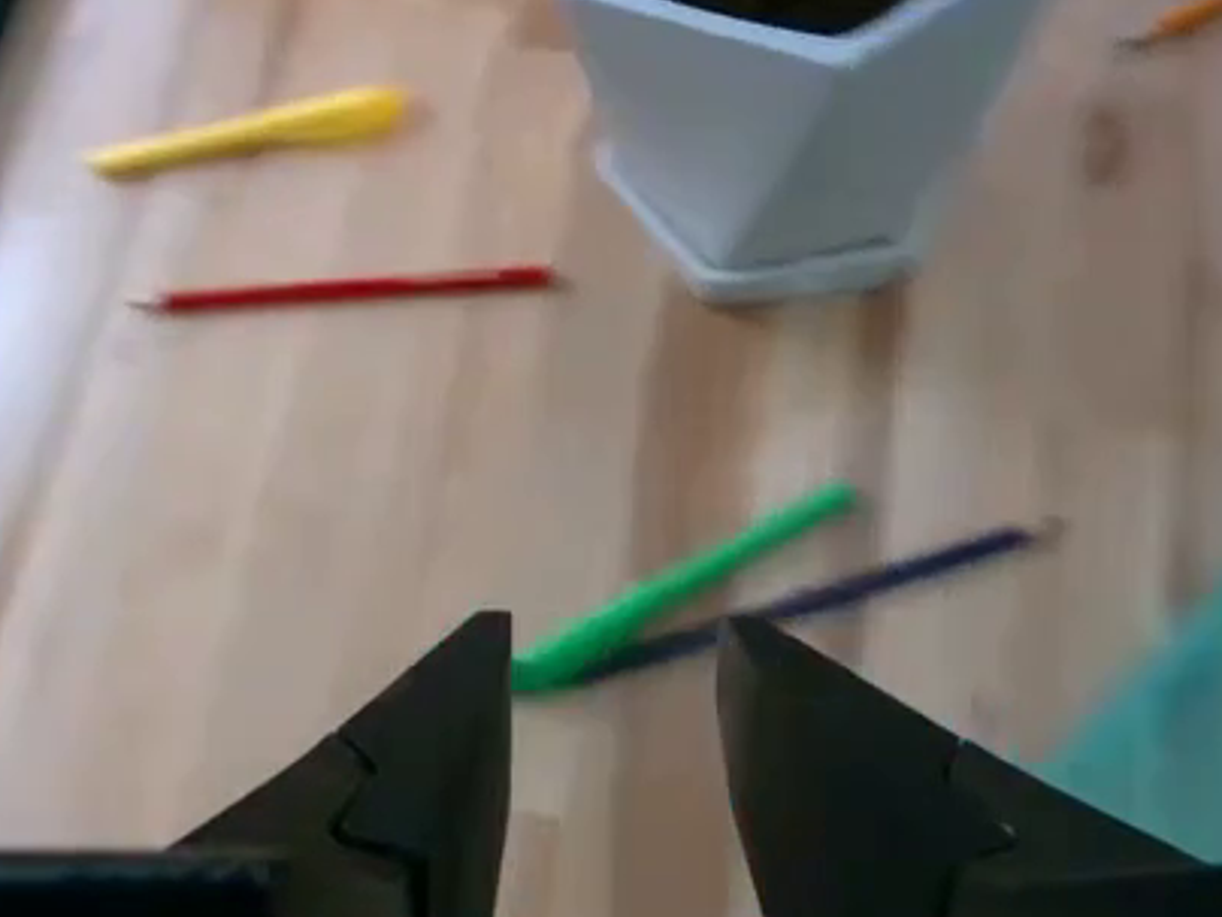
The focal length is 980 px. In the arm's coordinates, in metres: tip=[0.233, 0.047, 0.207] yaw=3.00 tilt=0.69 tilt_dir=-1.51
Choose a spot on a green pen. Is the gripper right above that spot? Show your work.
Green pen: at (591, 637)
Going straight down, the gripper lands at: (691, 768)
Gap right in the picture ~ -0.030 m
Gap up in the picture ~ 0.042 m
Picture right, in the arm's axes = (cos(yaw), sin(yaw)) = (cos(3.00), sin(3.00)) = (-0.990, 0.141)
Picture up, in the arm's axes = (-sin(yaw), cos(yaw)) = (-0.141, -0.990)
Move = gap right * picture right + gap up * picture up = -0.030 * (-0.990, 0.141) + 0.042 * (-0.141, -0.990) = (0.024, -0.046) m
New position = tip + move = (0.233, 0.047) + (0.024, -0.046) = (0.257, 0.001) m
Distance to move = sqrt(0.024**2 + (-0.046)**2) = 0.052 m
Lined up (within 0.02 m)? 0.052 >= 0.02, so no
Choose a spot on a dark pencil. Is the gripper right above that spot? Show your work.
Dark pencil: at (1008, 540)
Going straight down, the gripper lands at: (691, 768)
Gap right in the picture ~ 0.106 m
Gap up in the picture ~ 0.072 m
Picture right, in the arm's axes = (cos(yaw), sin(yaw)) = (cos(3.00), sin(3.00)) = (-0.990, 0.141)
Picture up, in the arm's axes = (-sin(yaw), cos(yaw)) = (-0.141, -0.990)
Move = gap right * picture right + gap up * picture up = 0.106 * (-0.990, 0.141) + 0.072 * (-0.141, -0.990) = (-0.115, -0.056) m
New position = tip + move = (0.233, 0.047) + (-0.115, -0.056) = (0.118, -0.009) m
Distance to move = sqrt((-0.115)**2 + (-0.056)**2) = 0.128 m
Lined up (within 0.02 m)? 0.128 >= 0.02, so no
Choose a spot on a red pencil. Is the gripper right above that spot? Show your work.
Red pencil: at (518, 276)
Going straight down, the gripper lands at: (691, 768)
Gap right in the picture ~ -0.057 m
Gap up in the picture ~ 0.180 m
Picture right, in the arm's axes = (cos(yaw), sin(yaw)) = (cos(3.00), sin(3.00)) = (-0.990, 0.141)
Picture up, in the arm's axes = (-sin(yaw), cos(yaw)) = (-0.141, -0.990)
Move = gap right * picture right + gap up * picture up = -0.057 * (-0.990, 0.141) + 0.180 * (-0.141, -0.990) = (0.031, -0.186) m
New position = tip + move = (0.233, 0.047) + (0.031, -0.186) = (0.264, -0.139) m
Distance to move = sqrt(0.031**2 + (-0.186)**2) = 0.189 m
Lined up (within 0.02 m)? 0.189 >= 0.02, so no
